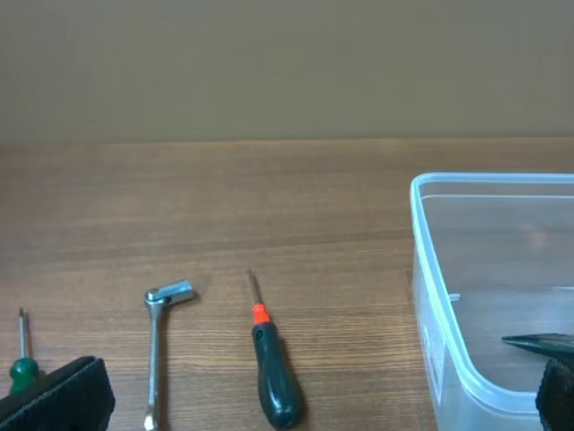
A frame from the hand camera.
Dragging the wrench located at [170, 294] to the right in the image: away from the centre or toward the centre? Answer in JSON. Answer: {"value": "toward the centre"}
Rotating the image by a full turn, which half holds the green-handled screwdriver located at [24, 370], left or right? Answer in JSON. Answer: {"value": "left"}
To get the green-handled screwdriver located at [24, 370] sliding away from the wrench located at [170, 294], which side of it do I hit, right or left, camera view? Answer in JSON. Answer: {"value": "right"}
